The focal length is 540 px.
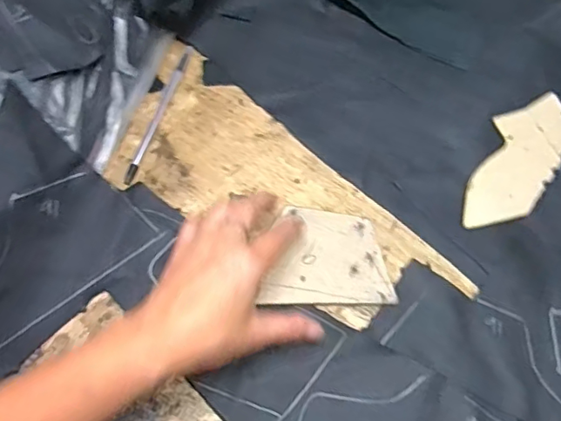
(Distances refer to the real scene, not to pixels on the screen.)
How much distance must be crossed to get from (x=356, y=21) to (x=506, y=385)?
12.98 inches

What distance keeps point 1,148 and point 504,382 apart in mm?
382

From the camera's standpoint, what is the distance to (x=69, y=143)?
39.5 centimetres

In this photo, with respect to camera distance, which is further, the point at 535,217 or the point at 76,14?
the point at 535,217

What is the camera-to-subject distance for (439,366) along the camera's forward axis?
38.7 centimetres

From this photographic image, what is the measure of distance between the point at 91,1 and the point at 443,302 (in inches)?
13.88

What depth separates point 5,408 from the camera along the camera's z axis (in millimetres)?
292

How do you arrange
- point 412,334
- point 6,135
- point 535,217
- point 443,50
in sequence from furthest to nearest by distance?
point 443,50, point 535,217, point 412,334, point 6,135

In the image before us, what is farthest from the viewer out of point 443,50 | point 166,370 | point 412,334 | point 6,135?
point 443,50

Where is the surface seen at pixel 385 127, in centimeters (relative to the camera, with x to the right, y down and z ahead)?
(8.9, -7.1, 47.3)

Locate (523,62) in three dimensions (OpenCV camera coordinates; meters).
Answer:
(0.210, -0.129, 0.486)

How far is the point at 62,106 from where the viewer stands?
1.282ft

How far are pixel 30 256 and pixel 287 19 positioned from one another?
31.0 cm

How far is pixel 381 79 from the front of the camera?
492 millimetres

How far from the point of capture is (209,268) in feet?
1.095

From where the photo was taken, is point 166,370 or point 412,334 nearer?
point 166,370

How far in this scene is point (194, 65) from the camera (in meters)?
0.489

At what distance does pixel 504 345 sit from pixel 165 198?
0.897 feet

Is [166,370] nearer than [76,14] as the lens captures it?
Yes

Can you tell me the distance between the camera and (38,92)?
37.8 centimetres

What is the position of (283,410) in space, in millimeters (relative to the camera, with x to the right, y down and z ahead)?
(1, 134, 368)

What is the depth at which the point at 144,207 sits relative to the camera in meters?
0.412
